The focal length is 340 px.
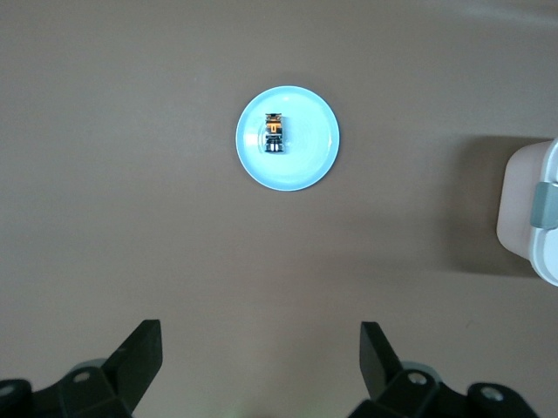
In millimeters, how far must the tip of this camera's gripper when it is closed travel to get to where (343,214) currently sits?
492

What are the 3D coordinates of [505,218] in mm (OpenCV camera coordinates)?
(392, 10, 587)

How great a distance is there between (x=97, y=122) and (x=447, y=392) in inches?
27.63

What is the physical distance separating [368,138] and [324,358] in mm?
438

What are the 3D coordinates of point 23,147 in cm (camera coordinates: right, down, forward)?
(-49.8, -12.6, 64.7)

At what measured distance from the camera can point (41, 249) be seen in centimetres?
67.3

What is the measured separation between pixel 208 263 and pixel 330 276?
0.239 m

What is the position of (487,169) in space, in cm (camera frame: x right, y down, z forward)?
(37.7, -7.9, 61.3)

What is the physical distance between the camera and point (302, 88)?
596 millimetres

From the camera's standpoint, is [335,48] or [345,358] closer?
[335,48]

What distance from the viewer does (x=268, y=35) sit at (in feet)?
1.968

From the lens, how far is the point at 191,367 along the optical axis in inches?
27.29

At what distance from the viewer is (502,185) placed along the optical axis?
615 millimetres

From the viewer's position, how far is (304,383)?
0.686 meters

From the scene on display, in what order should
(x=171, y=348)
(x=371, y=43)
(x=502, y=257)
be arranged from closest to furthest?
(x=371, y=43)
(x=502, y=257)
(x=171, y=348)

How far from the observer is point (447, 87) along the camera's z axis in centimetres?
59.7

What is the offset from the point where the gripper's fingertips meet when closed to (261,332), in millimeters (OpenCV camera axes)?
(-29, 177, 511)

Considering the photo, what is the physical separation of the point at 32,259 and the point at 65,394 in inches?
28.68

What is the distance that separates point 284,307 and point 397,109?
1.409 ft

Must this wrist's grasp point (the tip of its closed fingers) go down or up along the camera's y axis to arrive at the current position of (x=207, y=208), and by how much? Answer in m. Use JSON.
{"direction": "up", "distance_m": 0.070}

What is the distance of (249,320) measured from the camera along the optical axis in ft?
2.207

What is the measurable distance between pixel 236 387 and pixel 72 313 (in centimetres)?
37.1

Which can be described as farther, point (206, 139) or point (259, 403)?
point (259, 403)

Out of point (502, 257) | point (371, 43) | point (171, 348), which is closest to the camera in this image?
point (371, 43)

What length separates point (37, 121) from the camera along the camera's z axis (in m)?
0.639

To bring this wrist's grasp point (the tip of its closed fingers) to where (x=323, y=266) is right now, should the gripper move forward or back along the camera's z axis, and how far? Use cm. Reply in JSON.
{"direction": "forward", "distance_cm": 48.7}

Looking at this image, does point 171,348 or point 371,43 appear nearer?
point 371,43
